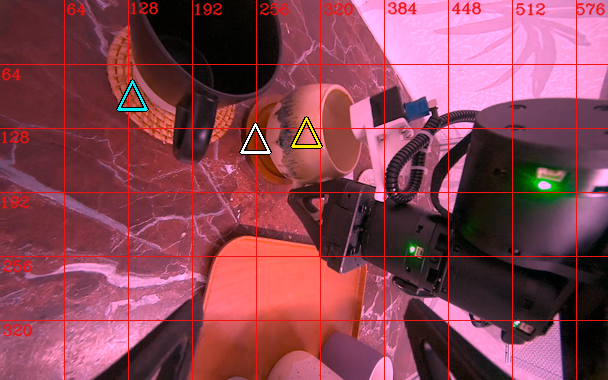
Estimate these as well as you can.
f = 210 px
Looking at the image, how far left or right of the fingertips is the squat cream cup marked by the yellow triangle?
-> Right: 0.5 centimeters
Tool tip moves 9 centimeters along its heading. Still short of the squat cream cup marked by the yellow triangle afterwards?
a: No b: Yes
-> b
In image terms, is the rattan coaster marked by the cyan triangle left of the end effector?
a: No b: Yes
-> b
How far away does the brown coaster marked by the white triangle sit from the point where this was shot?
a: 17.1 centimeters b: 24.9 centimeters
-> b
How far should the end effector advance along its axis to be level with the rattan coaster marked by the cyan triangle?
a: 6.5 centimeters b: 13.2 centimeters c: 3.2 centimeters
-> b
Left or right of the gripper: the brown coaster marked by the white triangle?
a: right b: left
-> b
